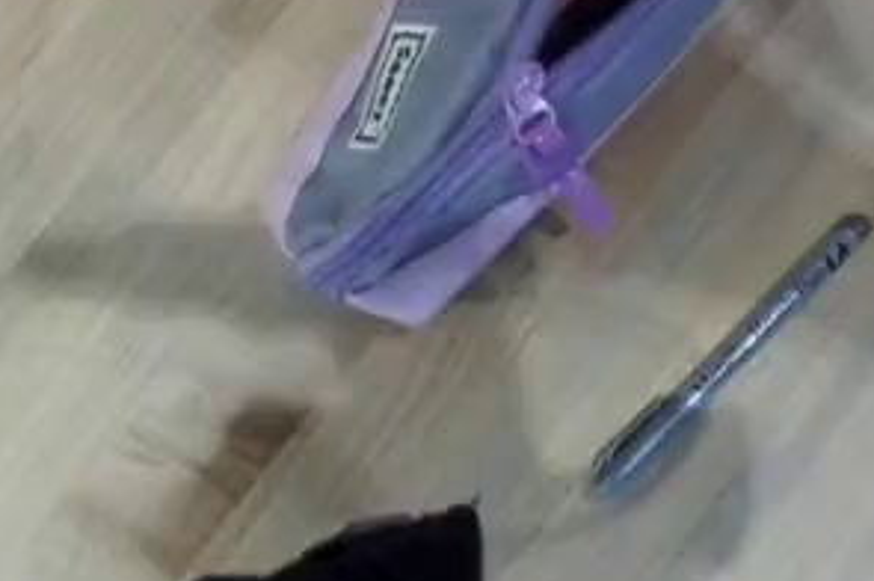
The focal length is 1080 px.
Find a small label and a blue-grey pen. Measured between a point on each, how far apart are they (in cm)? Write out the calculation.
Small label: pixel (407, 45), depth ≈ 31.6 cm
Blue-grey pen: pixel (656, 434), depth ≈ 39.1 cm
Difference in the image plane ≈ 14.1 cm
Depth difference = 39.1 − 31.6 = 7.5 cm
Total distance = √(difference in the image plane² + depth difference²) = √(14.1² + 7.5²) = 16.0 cm
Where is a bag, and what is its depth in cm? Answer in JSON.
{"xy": [549, 4], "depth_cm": 28.3}
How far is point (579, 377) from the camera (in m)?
0.394
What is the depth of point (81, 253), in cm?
36.0
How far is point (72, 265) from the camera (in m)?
0.360
